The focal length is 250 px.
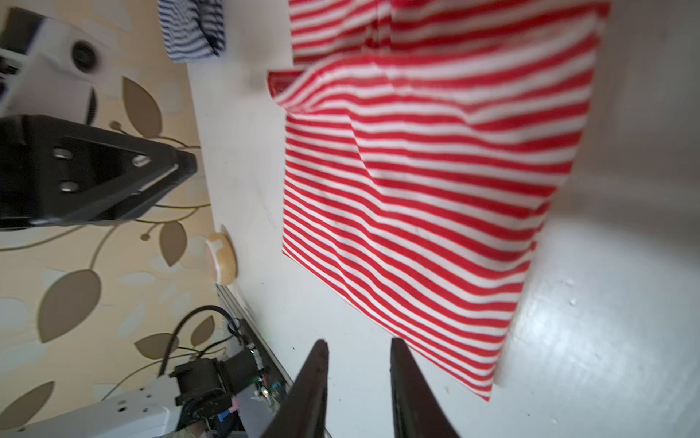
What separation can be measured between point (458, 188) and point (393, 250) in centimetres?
5.9

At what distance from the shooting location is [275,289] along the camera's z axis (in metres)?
0.38

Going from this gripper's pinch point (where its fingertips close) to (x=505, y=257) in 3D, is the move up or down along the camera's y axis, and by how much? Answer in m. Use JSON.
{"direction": "up", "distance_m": 0.030}

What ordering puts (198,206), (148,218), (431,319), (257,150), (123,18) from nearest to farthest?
(431,319) → (257,150) → (123,18) → (148,218) → (198,206)

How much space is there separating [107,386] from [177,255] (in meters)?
0.33

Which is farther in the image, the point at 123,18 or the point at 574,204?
the point at 123,18

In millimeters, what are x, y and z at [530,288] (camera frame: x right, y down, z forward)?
(87, 35, 123)

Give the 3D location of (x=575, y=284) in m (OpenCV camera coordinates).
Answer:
(0.097, 0.030, 0.109)

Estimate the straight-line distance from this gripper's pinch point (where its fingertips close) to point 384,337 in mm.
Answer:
129

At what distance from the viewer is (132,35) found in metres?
0.49

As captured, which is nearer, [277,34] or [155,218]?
[277,34]

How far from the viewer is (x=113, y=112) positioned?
19.70 inches

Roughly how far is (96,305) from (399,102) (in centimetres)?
78.8

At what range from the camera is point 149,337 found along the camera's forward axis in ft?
2.10

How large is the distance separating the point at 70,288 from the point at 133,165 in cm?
56.4

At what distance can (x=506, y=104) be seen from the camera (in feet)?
0.32

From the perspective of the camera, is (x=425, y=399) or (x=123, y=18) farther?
(x=123, y=18)

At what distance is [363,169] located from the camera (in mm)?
166

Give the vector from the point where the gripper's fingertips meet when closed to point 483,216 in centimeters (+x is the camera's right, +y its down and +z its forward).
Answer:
(6.2, -4.9, 2.4)

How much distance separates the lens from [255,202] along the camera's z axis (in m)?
0.37

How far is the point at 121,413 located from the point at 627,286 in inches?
22.72

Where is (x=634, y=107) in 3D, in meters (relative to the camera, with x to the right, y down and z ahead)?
(0.097, -0.035, 0.085)

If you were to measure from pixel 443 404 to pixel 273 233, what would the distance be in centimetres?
26.6

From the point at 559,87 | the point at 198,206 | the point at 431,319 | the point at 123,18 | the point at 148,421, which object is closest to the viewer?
the point at 559,87

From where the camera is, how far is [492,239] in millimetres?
119

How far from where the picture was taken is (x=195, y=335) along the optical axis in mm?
723

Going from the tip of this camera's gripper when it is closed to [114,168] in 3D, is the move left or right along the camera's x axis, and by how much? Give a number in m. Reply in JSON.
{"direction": "left", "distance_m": 0.201}
